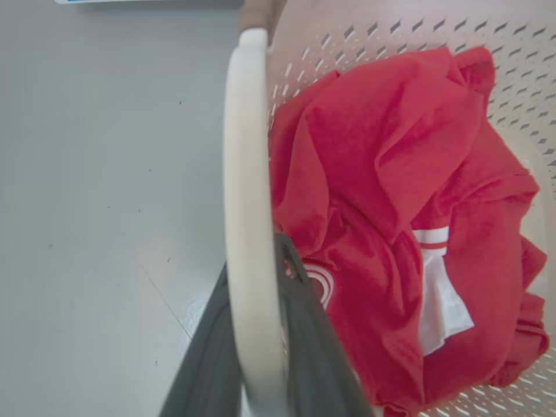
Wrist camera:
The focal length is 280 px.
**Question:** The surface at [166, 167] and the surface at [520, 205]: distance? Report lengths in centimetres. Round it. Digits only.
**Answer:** 24

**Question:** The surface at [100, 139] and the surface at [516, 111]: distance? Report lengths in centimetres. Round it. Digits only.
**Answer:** 33

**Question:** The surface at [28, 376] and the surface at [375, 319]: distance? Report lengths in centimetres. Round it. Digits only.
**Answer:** 25

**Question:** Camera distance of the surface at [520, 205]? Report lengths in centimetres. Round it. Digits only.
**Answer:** 16

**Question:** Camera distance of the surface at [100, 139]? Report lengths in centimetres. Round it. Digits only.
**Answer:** 22

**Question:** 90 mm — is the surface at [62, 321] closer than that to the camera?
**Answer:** no

